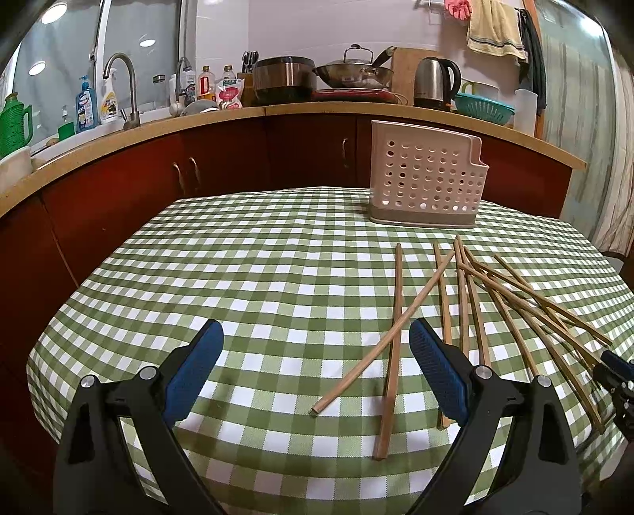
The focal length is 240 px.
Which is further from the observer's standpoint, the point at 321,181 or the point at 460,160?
the point at 321,181

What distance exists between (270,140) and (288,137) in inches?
3.24

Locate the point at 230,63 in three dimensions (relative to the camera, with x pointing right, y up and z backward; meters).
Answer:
(-0.541, 1.193, -1.089)

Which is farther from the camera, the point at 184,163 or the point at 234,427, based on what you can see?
the point at 184,163

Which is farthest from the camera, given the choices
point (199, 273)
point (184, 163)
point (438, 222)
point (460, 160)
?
point (184, 163)

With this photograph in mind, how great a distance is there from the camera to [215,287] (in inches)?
9.28

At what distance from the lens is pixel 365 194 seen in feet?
1.490

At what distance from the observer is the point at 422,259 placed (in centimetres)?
27.3

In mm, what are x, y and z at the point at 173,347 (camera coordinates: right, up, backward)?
(-119, -75, -167)

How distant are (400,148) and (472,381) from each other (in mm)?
293

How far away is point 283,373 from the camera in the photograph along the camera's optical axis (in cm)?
15.7

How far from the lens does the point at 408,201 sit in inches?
12.82

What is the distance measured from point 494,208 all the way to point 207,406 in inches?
22.68

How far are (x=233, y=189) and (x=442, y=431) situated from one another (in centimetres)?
82.9

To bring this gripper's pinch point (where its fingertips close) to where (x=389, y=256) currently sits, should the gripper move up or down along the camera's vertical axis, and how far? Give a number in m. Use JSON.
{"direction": "up", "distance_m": 0.035}

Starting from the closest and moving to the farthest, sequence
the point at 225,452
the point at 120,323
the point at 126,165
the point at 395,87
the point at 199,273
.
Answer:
the point at 225,452
the point at 120,323
the point at 199,273
the point at 126,165
the point at 395,87

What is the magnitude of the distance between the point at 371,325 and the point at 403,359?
0.042 m

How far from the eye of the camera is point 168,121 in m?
0.468

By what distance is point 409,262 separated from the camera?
0.269 m

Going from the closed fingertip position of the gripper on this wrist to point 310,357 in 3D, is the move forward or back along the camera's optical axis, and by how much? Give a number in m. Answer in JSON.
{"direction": "forward", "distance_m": 0.038}

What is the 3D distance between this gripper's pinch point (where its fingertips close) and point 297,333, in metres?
0.066

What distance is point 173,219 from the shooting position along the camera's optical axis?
1.280 ft

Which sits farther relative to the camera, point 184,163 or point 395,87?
point 395,87

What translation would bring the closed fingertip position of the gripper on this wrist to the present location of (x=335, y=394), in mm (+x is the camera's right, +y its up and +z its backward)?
(12, -57, -12)

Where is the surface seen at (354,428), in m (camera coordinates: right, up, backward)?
(0.023, -0.107, -0.123)

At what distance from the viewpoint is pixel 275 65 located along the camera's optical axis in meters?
0.765

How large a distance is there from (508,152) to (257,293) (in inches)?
29.44
